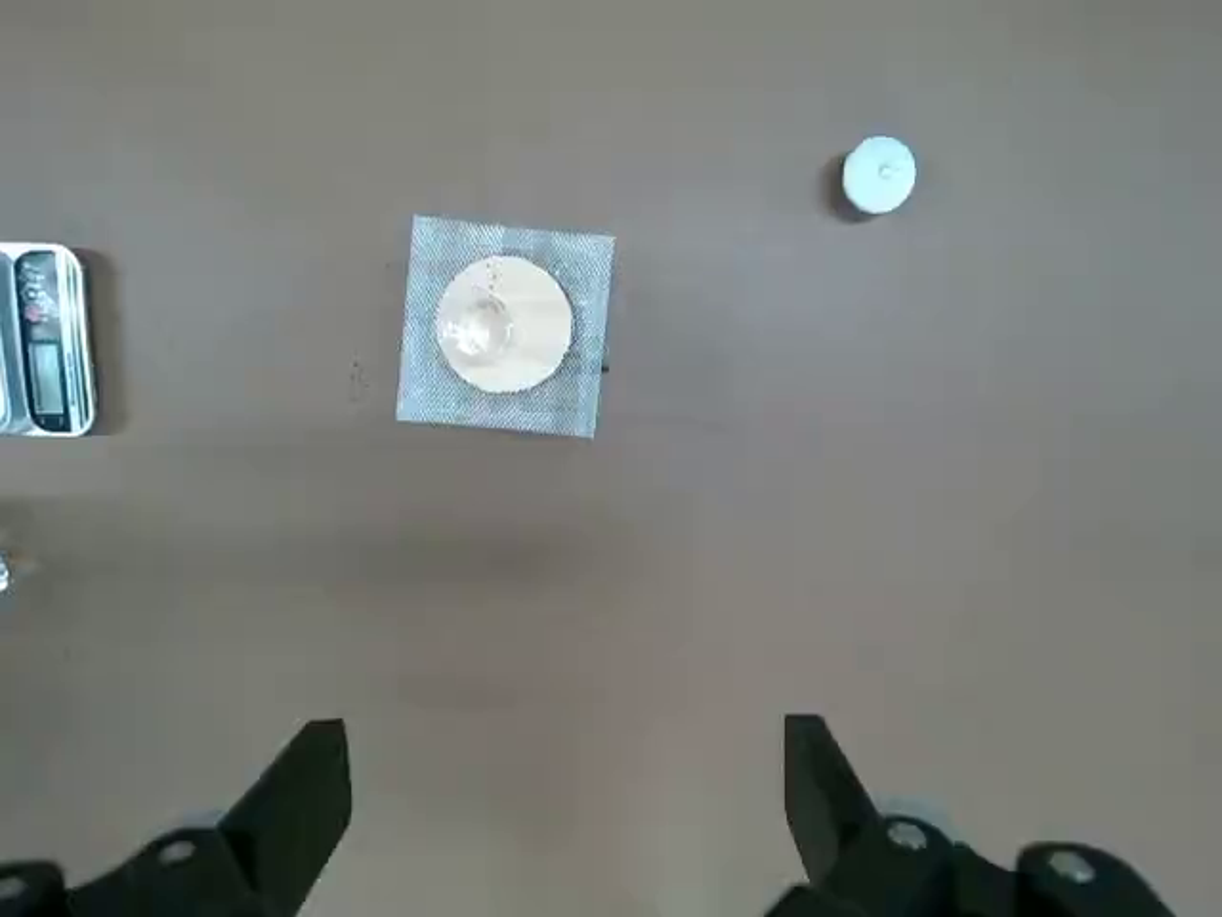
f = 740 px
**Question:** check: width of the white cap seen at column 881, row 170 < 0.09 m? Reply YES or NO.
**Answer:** YES.

